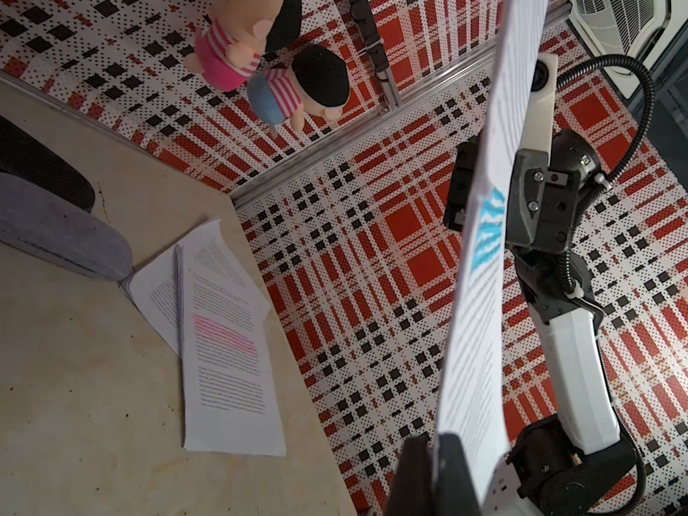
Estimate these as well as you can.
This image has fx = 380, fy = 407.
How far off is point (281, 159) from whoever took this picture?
1.011 m.
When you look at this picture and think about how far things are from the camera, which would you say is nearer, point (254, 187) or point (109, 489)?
Point (109, 489).
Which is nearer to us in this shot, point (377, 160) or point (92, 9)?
Point (92, 9).
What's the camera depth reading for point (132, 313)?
0.562 m.
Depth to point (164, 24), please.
0.627 m.
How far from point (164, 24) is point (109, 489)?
0.565 m.
